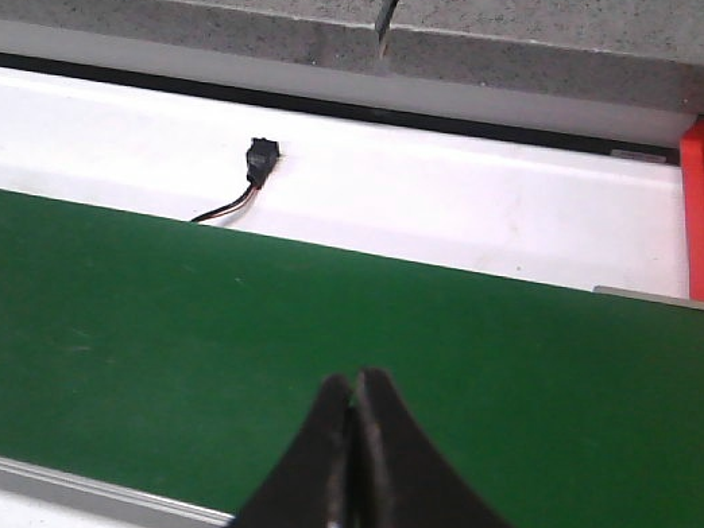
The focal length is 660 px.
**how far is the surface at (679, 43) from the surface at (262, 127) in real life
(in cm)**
roughly 29.7 cm

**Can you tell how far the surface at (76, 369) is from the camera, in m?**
roughly 0.330 m

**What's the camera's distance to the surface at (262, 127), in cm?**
roughly 52.3 cm

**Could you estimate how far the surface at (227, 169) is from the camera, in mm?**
roughly 499 mm

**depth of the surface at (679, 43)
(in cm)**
roughly 41.5 cm

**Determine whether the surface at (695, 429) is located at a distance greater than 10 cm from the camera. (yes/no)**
yes

